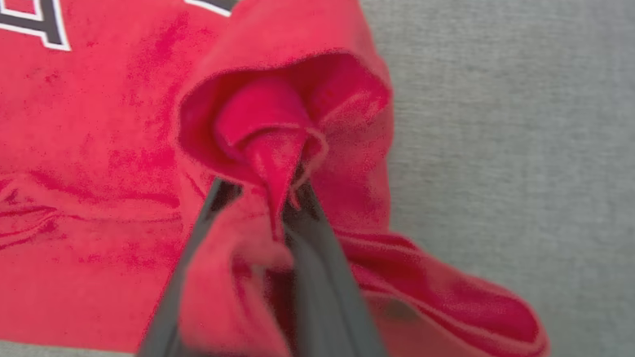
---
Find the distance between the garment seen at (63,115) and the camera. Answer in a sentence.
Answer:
The garment seen at (63,115) lies at roughly 0.147 metres from the camera.
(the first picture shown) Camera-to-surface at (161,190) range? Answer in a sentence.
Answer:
The range from the camera to the surface at (161,190) is 0.150 metres.
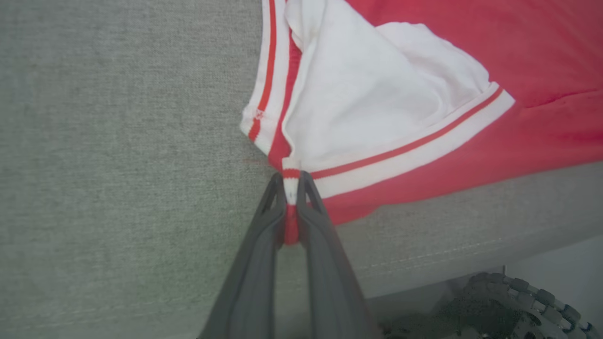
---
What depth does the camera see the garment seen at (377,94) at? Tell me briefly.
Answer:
The depth of the garment seen at (377,94) is 0.124 metres.
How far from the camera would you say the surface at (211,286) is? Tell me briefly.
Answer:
The camera depth at the surface at (211,286) is 0.111 metres.
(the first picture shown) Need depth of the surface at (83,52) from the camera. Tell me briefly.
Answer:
The depth of the surface at (83,52) is 0.148 metres.
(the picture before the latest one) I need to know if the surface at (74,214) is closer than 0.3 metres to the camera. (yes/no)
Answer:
Yes
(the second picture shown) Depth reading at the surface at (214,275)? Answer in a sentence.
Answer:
Measured from the camera, the surface at (214,275) is 0.112 metres away.
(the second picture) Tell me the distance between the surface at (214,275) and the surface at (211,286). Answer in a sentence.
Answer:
The surface at (211,286) lies at a distance from the surface at (214,275) of about 0.006 metres.
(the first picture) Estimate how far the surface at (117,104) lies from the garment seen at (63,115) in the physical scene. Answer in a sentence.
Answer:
The segment joining the garment seen at (63,115) and the surface at (117,104) has a length of 0.024 metres.
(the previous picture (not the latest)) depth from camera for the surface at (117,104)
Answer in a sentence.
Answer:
The surface at (117,104) has a depth from the camera of 0.147 metres.
